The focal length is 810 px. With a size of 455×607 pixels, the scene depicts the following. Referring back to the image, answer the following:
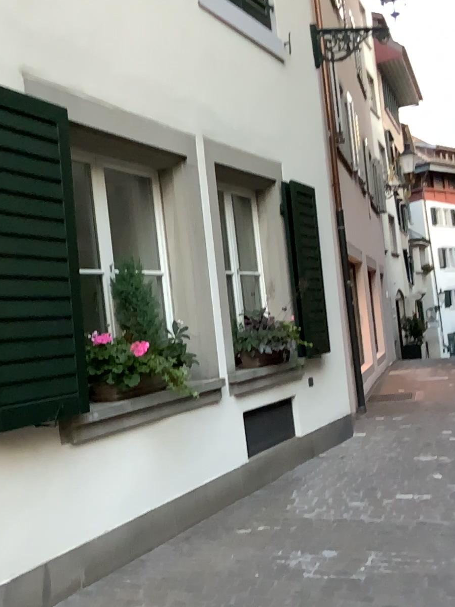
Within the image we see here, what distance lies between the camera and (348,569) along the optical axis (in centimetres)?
386

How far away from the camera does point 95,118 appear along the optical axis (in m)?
4.51

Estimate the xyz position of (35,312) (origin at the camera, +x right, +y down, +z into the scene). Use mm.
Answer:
(-870, 37, 3601)

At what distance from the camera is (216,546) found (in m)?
4.38

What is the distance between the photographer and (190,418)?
4938 millimetres

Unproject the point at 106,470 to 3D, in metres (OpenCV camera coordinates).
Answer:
(-0.64, 0.89, 4.23)

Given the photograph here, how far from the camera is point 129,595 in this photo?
3651 mm

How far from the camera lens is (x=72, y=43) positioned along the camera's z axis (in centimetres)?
432

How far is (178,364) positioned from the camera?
4.87 m

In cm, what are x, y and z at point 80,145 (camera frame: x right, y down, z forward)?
(-85, -91, 470)

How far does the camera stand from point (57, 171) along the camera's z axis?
379cm

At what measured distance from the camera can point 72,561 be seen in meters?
3.81
